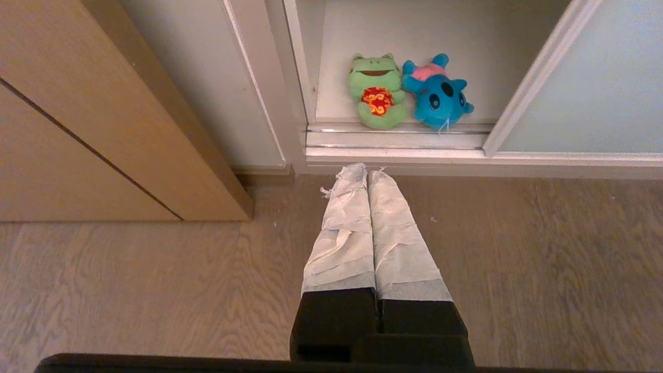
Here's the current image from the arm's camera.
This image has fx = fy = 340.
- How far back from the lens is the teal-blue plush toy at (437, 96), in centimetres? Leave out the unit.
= 69.1
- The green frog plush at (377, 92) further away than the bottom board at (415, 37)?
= No.
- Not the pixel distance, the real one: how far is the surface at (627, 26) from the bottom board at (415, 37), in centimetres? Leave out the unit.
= 51.7
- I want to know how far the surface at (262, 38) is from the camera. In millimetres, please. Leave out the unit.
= 450
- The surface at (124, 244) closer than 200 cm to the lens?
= Yes.
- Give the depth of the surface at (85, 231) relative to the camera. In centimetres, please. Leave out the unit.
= 80.2
